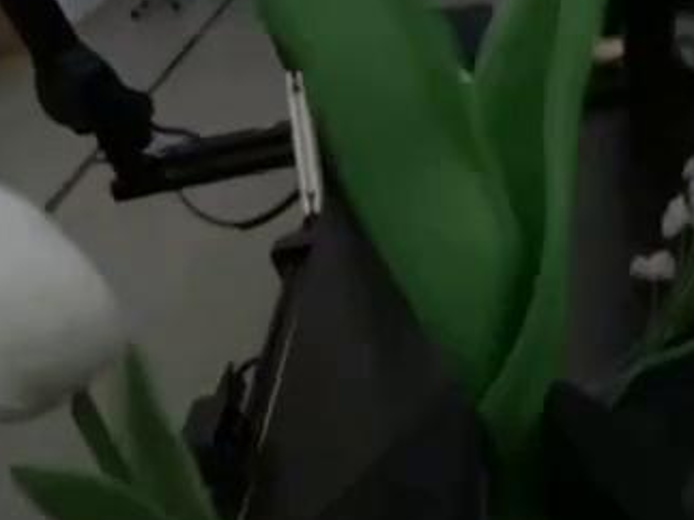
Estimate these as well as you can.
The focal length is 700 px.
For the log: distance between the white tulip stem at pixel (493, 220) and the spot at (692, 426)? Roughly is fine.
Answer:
Around 351 millimeters
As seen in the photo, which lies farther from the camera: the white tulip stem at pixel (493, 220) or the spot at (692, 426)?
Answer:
The spot at (692, 426)
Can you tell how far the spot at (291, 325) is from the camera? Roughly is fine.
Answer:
Around 581 millimeters
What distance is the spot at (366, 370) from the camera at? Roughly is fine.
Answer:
Around 512 millimeters
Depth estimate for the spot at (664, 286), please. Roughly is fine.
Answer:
Around 479 millimeters
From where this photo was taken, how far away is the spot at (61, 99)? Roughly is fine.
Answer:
Around 805 millimeters
